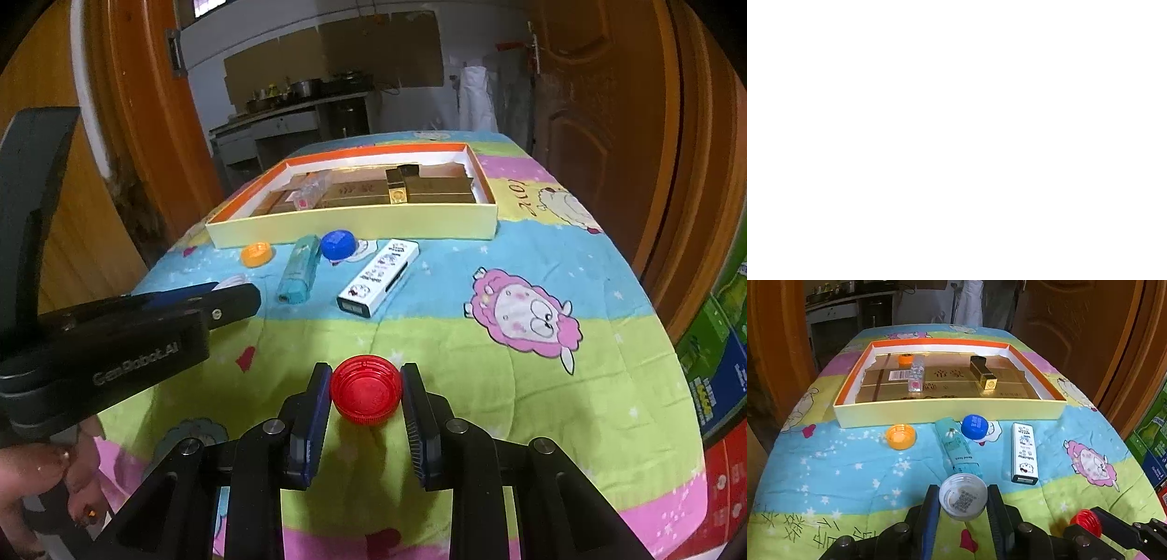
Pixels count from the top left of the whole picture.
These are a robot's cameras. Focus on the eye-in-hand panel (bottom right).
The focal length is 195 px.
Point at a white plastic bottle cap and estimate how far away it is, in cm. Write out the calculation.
Location: (963, 496)
Opposite edges: (956, 520), (969, 473)
Size in the image = sqrt((969 - 956)**2 + (520 - 473)**2) = 49 px
Actual size ~ 3.1 cm
Distance from the camera = focal length * actual size / size in the image = 195 * 3.1 / 49 = 12.3 cm
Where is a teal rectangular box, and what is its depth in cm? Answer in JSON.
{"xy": [955, 448], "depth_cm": 18.9}
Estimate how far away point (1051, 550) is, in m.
0.06
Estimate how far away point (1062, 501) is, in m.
0.17
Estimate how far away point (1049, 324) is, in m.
0.75
